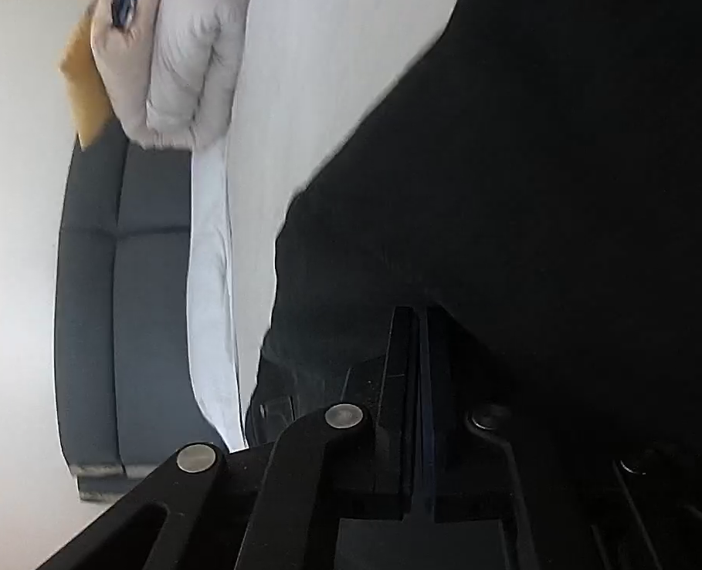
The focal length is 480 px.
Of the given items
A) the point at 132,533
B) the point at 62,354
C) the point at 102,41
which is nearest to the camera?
the point at 132,533

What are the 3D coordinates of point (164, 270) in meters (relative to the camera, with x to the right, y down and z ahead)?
(-0.727, -0.035, 1.759)

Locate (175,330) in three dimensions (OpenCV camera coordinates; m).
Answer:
(-0.663, 0.187, 1.722)

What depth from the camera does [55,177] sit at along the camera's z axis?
73.54 inches

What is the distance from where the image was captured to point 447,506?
7.0 cm

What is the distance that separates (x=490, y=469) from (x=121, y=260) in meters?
1.905

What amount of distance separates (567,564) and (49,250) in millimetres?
2228

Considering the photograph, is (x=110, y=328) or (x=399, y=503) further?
(x=110, y=328)

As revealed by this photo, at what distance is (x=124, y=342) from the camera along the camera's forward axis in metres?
1.681

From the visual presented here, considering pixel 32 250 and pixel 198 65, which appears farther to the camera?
pixel 32 250

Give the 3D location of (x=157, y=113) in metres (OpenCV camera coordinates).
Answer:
(-0.499, -0.402, 1.072)

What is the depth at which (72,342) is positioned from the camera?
163.6cm

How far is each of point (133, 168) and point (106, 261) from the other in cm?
39.2

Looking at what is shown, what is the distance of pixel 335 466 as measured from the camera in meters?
0.079

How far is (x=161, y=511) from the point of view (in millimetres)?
67

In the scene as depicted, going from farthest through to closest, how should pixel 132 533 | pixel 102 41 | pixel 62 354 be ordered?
pixel 62 354 → pixel 102 41 → pixel 132 533

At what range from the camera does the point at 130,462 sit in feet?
5.248

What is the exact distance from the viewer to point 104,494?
157.1 cm

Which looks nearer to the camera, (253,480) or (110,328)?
(253,480)

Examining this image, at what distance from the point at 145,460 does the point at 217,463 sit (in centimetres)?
183.2

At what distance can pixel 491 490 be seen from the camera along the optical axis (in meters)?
0.069

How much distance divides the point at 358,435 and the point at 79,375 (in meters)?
1.900

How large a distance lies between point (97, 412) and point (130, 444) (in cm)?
17.1
